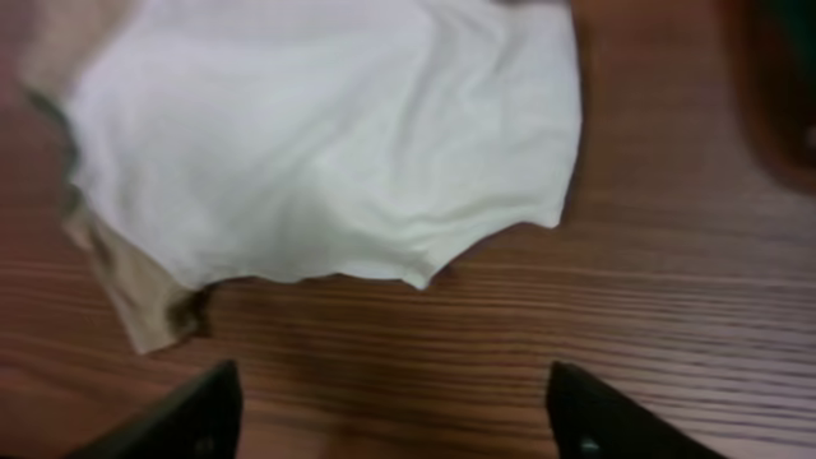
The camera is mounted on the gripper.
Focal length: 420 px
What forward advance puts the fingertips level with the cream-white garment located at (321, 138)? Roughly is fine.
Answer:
8 inches
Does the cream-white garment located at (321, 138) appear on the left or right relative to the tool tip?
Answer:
Left
